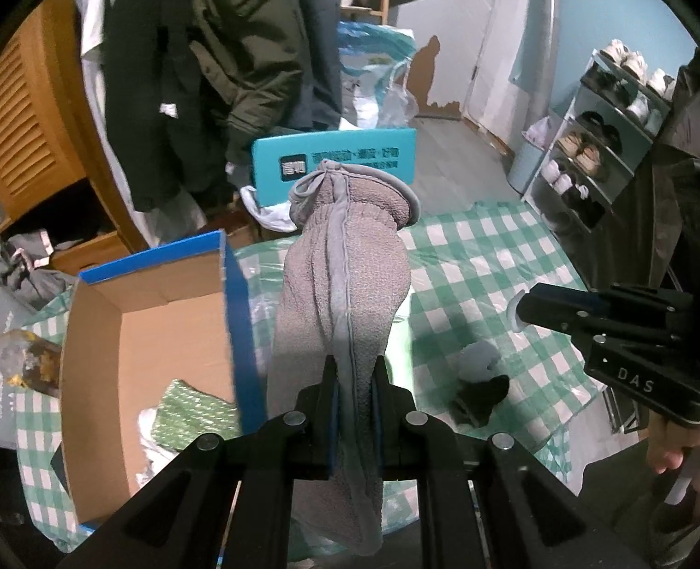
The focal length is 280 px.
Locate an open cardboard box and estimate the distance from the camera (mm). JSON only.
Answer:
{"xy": [146, 311], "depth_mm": 335}

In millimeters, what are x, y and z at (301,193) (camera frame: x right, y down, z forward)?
(-27, -51, 149)

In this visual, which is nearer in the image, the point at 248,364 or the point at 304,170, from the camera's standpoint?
the point at 248,364

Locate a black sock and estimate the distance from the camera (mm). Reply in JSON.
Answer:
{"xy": [481, 394], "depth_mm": 294}

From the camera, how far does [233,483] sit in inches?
2.41

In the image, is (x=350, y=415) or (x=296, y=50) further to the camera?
(x=296, y=50)

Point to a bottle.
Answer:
(17, 357)

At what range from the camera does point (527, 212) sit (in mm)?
504

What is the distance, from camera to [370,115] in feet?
1.716

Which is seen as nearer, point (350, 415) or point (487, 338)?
point (350, 415)

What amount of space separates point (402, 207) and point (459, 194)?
3.772 feet

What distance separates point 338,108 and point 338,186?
1.420ft

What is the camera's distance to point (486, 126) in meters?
1.496

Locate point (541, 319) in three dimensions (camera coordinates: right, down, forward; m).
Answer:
(0.115, 0.020, 0.140)

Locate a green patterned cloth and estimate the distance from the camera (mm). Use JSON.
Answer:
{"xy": [192, 408], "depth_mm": 255}

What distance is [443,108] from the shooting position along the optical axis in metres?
1.538

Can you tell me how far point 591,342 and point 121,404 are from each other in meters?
0.475

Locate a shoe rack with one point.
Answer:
(598, 140)

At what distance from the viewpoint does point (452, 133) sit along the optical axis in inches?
58.81

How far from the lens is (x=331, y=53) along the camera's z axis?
37.6 cm

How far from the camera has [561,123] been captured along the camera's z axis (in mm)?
779

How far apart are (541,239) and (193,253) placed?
0.595 meters

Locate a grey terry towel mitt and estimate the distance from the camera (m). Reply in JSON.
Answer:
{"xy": [344, 274], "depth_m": 0.125}
